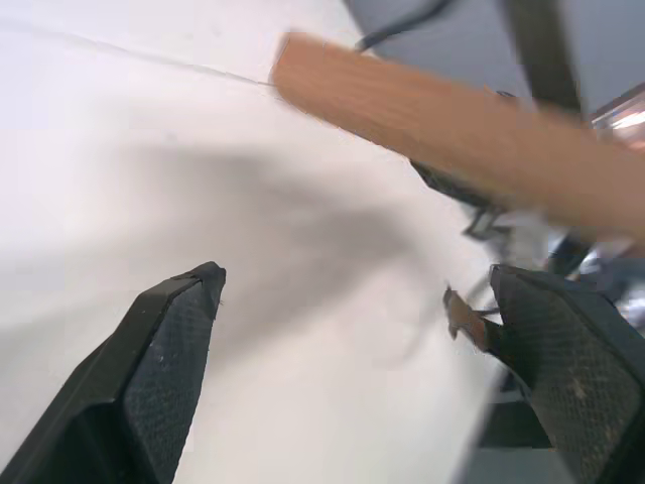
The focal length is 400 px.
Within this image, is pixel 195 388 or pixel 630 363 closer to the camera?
pixel 630 363

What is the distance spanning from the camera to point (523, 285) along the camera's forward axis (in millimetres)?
85

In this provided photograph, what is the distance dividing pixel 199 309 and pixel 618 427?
78 millimetres

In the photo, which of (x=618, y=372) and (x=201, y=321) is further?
(x=201, y=321)

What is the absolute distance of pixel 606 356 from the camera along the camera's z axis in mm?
61

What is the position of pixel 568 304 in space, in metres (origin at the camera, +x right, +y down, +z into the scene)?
(0.044, 0.011, 0.070)

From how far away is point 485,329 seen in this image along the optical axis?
0.108 meters

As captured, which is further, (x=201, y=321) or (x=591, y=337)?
(x=201, y=321)

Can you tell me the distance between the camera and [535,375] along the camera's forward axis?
79mm

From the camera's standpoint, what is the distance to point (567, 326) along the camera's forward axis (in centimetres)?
6.9

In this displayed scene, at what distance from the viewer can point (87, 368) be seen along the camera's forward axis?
6.1 centimetres

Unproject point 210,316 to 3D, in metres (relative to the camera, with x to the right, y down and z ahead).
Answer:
(-0.027, 0.017, 0.095)

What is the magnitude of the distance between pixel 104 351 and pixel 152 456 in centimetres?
1.9

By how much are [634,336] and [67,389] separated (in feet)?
0.293

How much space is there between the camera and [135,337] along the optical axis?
64 millimetres

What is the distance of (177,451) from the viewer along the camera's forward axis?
0.239 feet

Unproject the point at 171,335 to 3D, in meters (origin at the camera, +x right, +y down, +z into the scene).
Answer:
(-0.027, 0.017, 0.072)

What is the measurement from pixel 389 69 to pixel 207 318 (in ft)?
0.300

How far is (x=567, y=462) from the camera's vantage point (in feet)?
0.230
